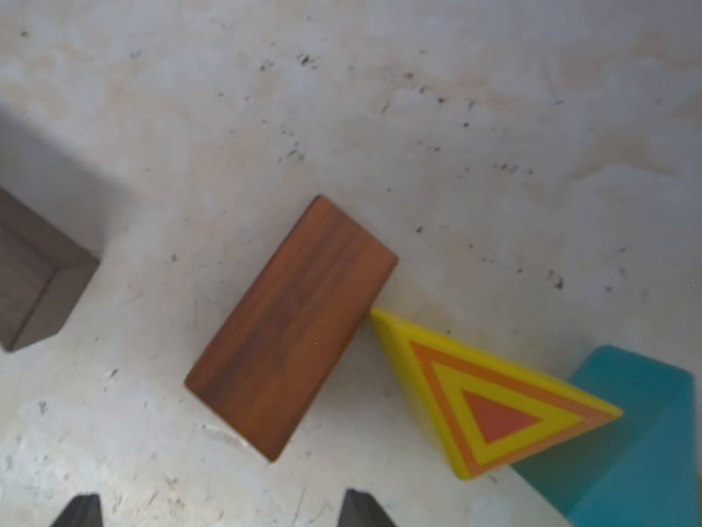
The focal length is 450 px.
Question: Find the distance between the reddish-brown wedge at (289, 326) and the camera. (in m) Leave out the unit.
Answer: 0.122

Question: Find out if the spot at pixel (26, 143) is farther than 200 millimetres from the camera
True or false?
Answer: false

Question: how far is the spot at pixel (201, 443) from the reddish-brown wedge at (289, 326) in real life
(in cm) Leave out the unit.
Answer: 4.9

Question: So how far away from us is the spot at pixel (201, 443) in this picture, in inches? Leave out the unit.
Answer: 5.3

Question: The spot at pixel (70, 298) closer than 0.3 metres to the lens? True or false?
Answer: true

